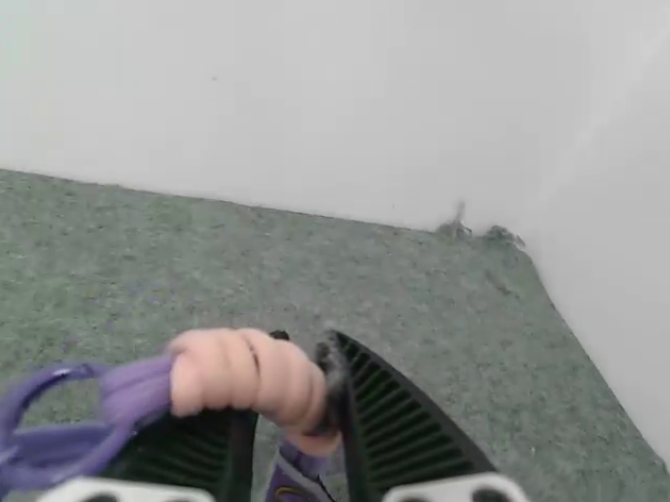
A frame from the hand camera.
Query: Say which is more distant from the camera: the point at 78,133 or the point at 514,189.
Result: The point at 514,189.
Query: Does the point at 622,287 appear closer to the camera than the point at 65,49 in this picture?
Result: No.
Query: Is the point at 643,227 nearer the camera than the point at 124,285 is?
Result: No.
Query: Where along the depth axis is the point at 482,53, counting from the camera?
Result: 47.6 cm.
